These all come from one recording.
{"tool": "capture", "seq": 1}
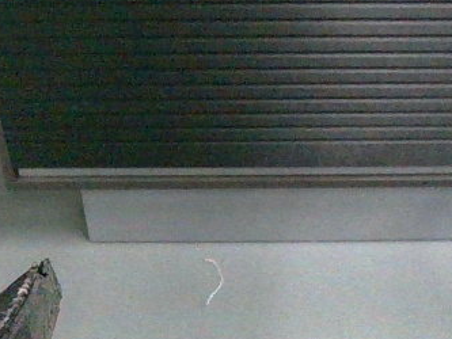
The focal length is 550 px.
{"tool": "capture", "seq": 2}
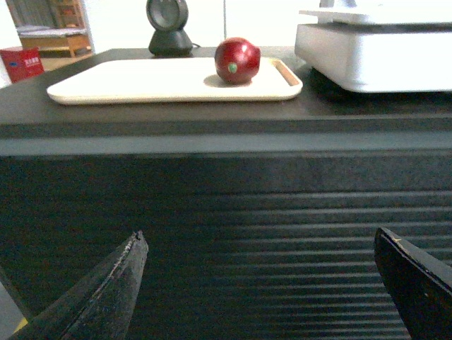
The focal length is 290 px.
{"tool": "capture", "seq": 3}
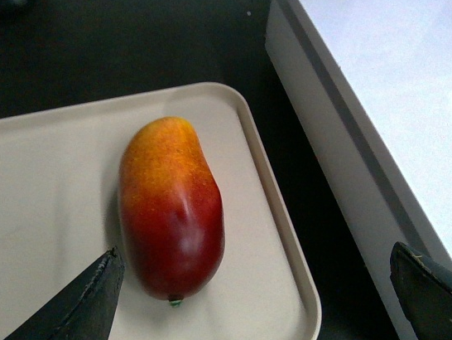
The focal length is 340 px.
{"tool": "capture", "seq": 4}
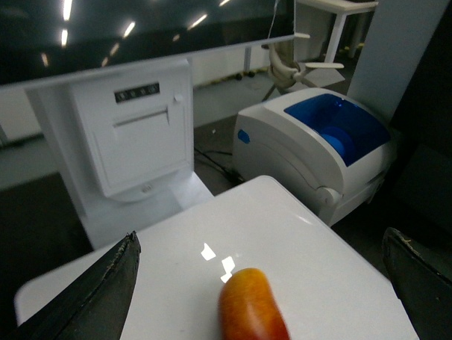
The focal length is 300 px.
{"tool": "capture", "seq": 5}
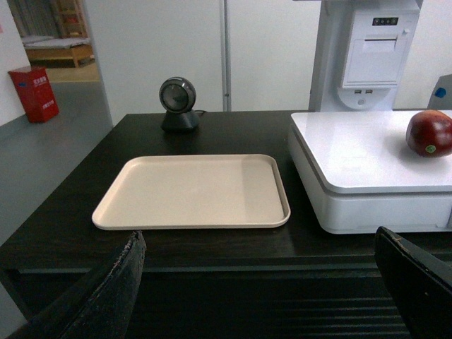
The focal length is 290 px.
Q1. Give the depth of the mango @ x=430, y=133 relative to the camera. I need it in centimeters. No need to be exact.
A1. 38 cm

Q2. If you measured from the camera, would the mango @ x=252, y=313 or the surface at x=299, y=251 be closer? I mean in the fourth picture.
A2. the mango @ x=252, y=313

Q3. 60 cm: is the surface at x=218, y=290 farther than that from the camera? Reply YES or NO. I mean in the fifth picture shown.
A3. NO

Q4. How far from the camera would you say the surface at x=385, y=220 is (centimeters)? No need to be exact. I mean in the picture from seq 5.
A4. 37 cm

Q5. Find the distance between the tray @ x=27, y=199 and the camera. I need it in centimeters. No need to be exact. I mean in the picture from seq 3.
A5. 24 cm

